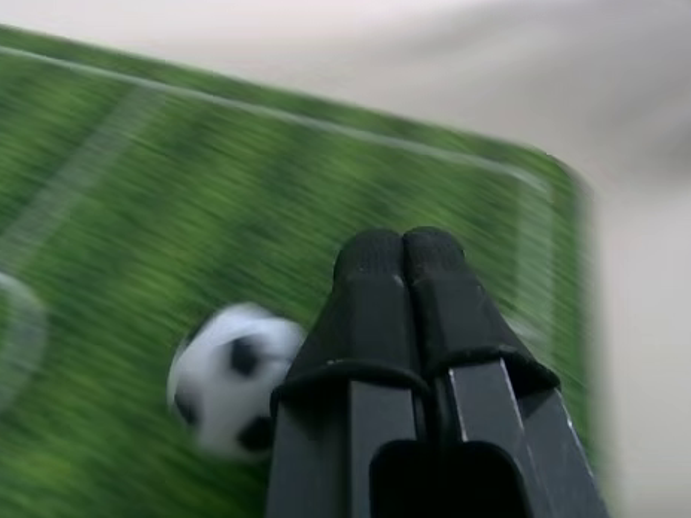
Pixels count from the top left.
Q: In this photo, does point (405,235) lie less than 0.2 metres from the point the shot was taken from? Reply YES or NO.
A: YES.
Q: Find the distance between point (158,162) and the camera.
A: Roughly 0.148 metres.
Q: How far off is point (405,235) from point (49,279)?
A: Roughly 0.075 metres.
Q: From this vantage point, how far off is point (483,221)?
A: Roughly 0.140 metres.
